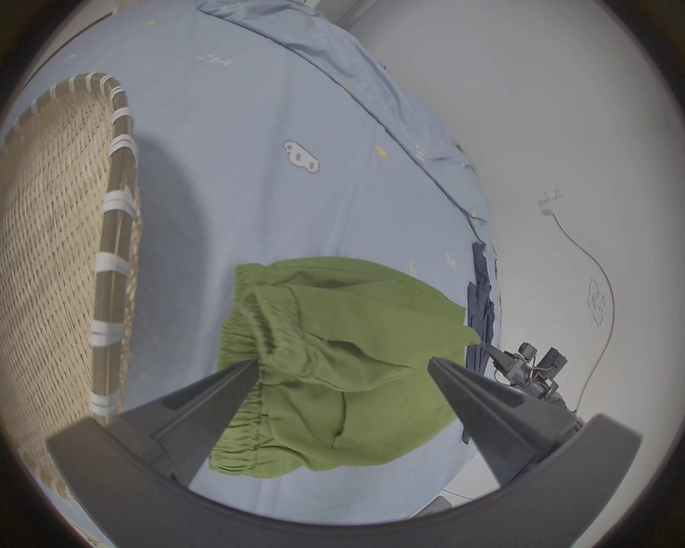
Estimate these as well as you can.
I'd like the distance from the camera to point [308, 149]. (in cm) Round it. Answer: 21 centimeters.
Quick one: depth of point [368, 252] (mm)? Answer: 241 millimeters.
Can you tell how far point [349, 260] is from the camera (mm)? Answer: 198 millimeters.
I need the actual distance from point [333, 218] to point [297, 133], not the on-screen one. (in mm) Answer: 126 millimeters.
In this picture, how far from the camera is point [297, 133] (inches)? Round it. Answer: 8 inches.
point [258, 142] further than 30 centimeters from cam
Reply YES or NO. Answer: NO.
